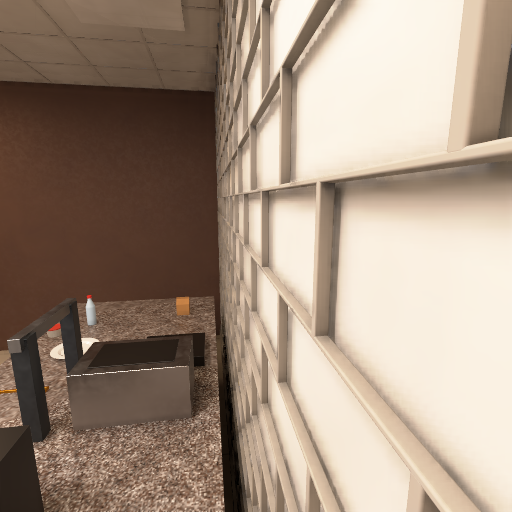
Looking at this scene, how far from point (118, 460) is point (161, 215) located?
286.2cm

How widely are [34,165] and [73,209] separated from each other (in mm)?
591

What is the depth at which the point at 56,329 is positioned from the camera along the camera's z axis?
196.7 centimetres

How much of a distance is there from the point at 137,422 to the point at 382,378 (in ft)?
4.27

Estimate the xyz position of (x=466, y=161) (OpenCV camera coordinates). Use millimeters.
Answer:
(80, -36, 112)

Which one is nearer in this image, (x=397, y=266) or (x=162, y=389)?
(x=397, y=266)

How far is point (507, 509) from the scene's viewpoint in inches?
4.73

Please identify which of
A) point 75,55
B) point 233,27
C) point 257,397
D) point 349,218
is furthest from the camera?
point 75,55

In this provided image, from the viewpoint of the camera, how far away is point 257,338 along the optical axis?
0.79m

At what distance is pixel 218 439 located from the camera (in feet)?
3.71

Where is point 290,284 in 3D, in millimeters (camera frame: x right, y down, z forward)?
(52, 43, 442)

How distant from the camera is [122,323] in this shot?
2.19 m

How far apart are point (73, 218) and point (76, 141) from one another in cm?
85.4

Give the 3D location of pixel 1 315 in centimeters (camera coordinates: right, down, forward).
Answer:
(-300.2, 70.2, 348.7)

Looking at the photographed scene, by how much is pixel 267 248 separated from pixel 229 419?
6.845 feet

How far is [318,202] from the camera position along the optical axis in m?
0.26

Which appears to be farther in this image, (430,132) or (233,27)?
(233,27)

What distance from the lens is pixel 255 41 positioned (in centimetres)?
59.9

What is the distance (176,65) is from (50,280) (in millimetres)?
2770

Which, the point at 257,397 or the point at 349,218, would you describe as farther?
the point at 257,397

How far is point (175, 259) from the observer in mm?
3677

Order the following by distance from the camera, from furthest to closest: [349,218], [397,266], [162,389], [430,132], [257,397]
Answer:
[162,389] > [257,397] > [349,218] > [397,266] > [430,132]

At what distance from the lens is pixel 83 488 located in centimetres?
94.2
